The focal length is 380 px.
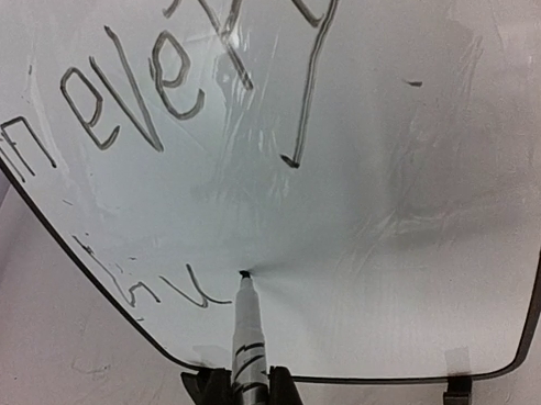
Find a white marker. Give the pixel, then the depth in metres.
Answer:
(247, 338), 0.107 metres

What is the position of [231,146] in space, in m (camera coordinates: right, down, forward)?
(-0.011, -0.016, 0.108)

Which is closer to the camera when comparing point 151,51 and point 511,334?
point 151,51

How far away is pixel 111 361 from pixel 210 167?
0.258m

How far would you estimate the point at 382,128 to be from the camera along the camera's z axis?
90mm

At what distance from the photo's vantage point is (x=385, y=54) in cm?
7.7

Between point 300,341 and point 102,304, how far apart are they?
23.0 centimetres

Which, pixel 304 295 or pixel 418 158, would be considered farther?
pixel 304 295

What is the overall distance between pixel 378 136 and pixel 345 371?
137 millimetres

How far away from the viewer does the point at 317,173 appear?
0.347ft

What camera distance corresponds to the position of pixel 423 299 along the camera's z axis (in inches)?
5.04

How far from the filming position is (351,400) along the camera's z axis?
0.200m

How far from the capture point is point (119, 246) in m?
0.158

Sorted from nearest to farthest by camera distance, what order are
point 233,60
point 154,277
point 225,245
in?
point 233,60 < point 225,245 < point 154,277

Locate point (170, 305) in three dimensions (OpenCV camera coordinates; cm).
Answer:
(-4.9, 5.2, 18.1)

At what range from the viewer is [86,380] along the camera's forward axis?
0.291 meters

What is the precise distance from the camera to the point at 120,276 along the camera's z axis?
0.176 meters

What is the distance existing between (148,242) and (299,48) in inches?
4.00
